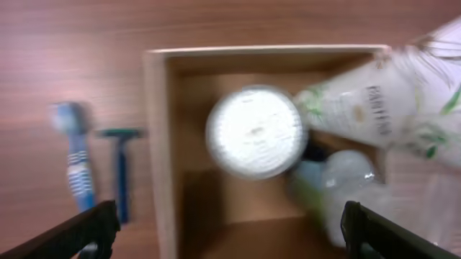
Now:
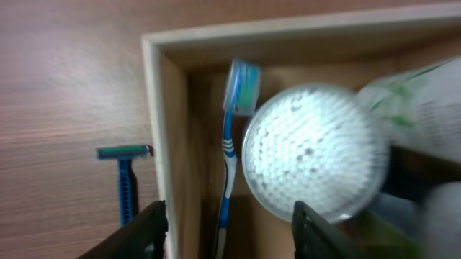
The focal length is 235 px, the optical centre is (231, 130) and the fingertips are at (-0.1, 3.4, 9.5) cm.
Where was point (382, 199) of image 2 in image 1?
[303, 163]
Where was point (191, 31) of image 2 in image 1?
[182, 50]
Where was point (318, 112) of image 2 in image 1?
[261, 104]
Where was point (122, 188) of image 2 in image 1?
[121, 162]
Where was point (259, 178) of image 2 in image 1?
[220, 148]
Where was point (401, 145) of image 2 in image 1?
[318, 129]
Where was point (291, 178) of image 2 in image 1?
[242, 148]
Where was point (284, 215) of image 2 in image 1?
[237, 173]
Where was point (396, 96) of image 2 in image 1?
[314, 96]
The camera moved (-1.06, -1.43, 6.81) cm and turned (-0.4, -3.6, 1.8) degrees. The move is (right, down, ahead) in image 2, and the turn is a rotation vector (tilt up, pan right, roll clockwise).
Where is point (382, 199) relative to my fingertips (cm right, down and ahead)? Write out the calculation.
In image 1: (303, 163)
Lens distortion: small
Without the rotation = (303, 163) rotated by (0.4, 3.6, -1.8) degrees = (320, 159)
Disparity in x = 320 - 382 = -62 px
Pixels from centre = 320 - 231 = 89 px
Depth = (focal length * move right - pixels from centre * move ahead) / disparity = (235 * (-1.06) - 89 * 6.81) / (-62) = (-249.1 - 606.09) / (-62) = -855.19 / (-62) = 13.8 cm
Right of the camera ~ 9.0 cm
Down from the camera ~ 4.2 cm
Offset = (right, down, depth) - fingertips = (9.0, 4.2, 13.8) - (-0.1, 3.4, 9.5) = (9.1, 0.8, 4.3) cm
Between the fingers? no
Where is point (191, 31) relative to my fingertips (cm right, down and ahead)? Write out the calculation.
In image 1: (182, 50)
Lens distortion: small
Without the rotation = (182, 50) rotated by (0.4, 3.6, -1.8) degrees = (195, 50)
Disparity in y = 50 - 31 = 19 px
Pixels from centre = 50 - 130 = -80 px
Depth = (focal length * move down - pixels from centre * move ahead) / disparity = (235 * (-1.43) - (-80) * 6.81) / 19 = (-336.05 - (-544.8)) / 19 = 208.75 / 19 = 11.0 cm
Right of the camera = (x - centre x) * depth / focal length = (191 - 231) * 11.0 / 235 = -1.9 cm
Down from the camera = (y - centre y) * depth / focal length = (31 - 130) * 11.0 / 235 = -4.6 cm
Offset = (right, down, depth) - fingertips = (-1.9, -4.6, 11.0) - (-0.1, 3.4, 9.5) = (-1.8, -8.0, 1.5) cm
Between the fingers? no
